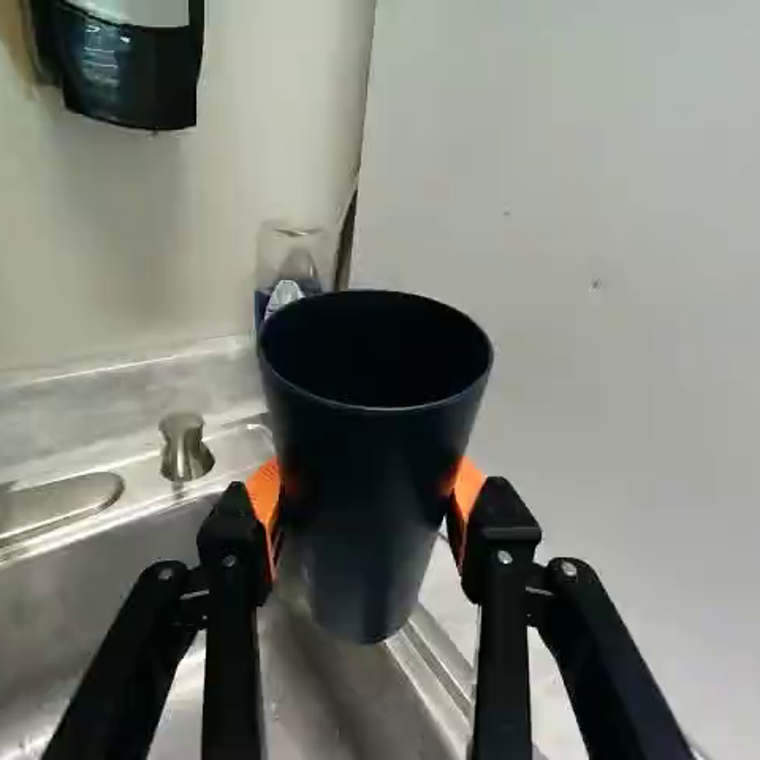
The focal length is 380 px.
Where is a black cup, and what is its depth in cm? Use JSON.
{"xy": [374, 372], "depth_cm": 17.8}
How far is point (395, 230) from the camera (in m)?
0.383
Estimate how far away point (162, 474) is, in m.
0.398
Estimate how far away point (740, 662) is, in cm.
22.2
